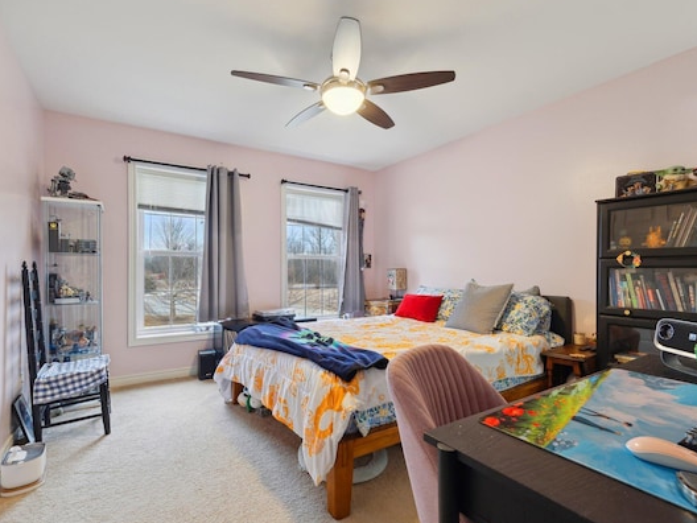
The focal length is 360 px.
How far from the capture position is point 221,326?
402cm

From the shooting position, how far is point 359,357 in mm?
2018

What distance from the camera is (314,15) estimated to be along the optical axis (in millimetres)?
2126

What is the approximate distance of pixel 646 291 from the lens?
2.37m

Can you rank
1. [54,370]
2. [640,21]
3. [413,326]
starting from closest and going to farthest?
[640,21] → [54,370] → [413,326]

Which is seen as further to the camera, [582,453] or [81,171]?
[81,171]

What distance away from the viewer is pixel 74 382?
2455 mm

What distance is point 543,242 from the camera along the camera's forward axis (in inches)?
130

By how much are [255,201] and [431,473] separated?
154 inches

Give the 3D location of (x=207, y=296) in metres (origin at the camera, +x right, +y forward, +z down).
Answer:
(-1.53, 3.96, 0.38)

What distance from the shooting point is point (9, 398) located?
2.46 metres

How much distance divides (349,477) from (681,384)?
1421mm

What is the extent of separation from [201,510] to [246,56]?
2783 mm

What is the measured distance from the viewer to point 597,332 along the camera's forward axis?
260 cm

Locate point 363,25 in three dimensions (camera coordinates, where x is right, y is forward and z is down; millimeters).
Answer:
(96, 2220, -1442)

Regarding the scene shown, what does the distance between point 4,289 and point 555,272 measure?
163 inches

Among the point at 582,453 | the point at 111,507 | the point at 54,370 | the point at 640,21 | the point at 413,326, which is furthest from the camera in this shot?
the point at 413,326

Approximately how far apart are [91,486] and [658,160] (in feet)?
13.8

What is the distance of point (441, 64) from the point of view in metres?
2.62

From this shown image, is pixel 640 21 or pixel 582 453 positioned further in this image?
pixel 640 21

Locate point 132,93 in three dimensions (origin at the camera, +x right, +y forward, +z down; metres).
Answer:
(-1.80, 3.06, -1.41)

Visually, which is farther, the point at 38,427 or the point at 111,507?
the point at 38,427

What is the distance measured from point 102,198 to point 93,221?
0.54m
